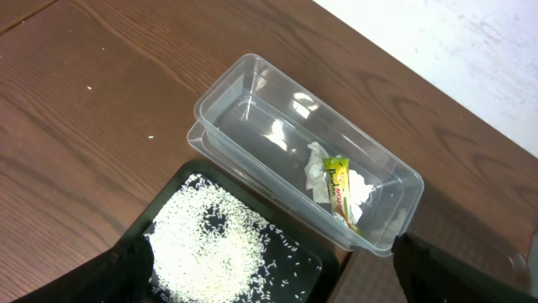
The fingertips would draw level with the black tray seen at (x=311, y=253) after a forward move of 238 millimetres.
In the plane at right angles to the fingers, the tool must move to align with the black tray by 63 millimetres right and 253 millimetres down.
